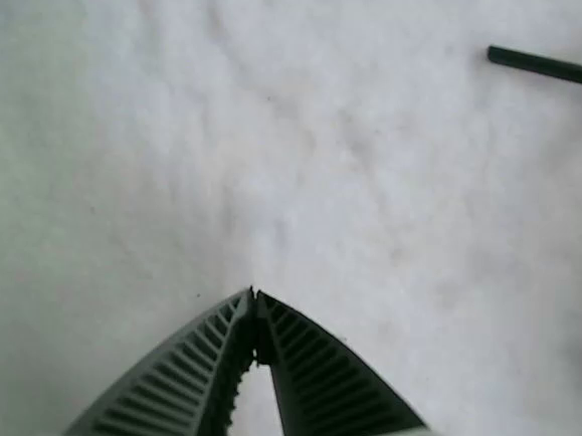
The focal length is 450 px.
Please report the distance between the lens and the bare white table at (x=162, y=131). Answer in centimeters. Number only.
13.8
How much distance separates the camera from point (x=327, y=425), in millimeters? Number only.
80
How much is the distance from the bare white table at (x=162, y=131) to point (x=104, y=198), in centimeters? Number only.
2.9
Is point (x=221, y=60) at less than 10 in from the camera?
yes
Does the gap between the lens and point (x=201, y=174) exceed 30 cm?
no
